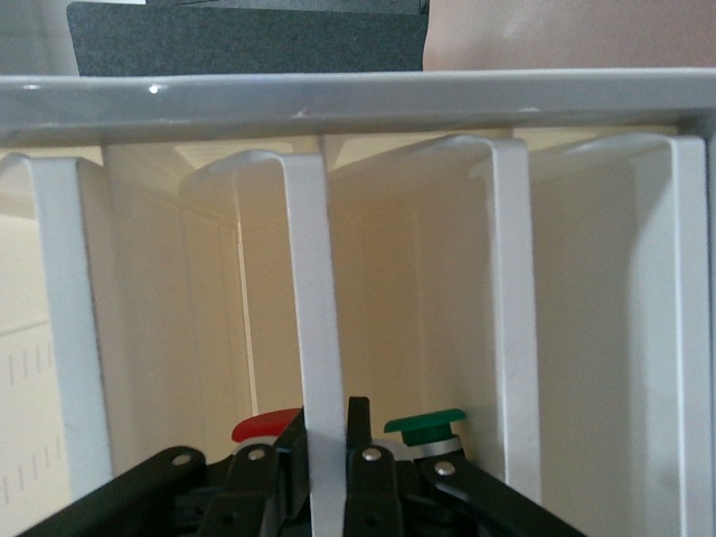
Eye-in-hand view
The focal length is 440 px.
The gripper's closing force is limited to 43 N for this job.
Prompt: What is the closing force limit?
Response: The closing force is limited to 43 N.

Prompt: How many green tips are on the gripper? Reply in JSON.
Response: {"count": 1}

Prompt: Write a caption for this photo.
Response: A black gripper reaches in among upright white dividers.

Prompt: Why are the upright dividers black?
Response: They're white, not black.

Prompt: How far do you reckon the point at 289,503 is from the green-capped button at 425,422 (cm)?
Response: 9.9

